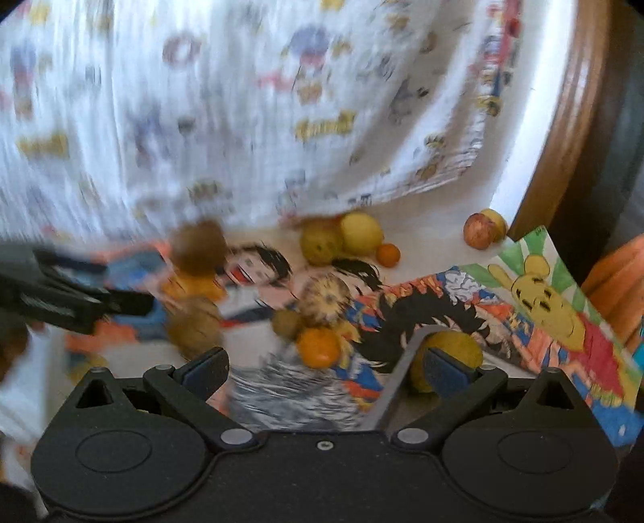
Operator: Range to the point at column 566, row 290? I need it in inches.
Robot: ~16.8 inches.
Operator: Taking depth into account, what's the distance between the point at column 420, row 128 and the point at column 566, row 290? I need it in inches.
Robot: ~15.7 inches.
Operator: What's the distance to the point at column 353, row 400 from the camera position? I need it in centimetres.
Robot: ~24.0 centimetres.
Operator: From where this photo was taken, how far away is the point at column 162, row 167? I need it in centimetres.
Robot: ~25.3 centimetres.
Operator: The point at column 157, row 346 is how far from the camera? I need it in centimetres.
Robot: ~23.6 centimetres.
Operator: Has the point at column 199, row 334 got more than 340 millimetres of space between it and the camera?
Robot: No.
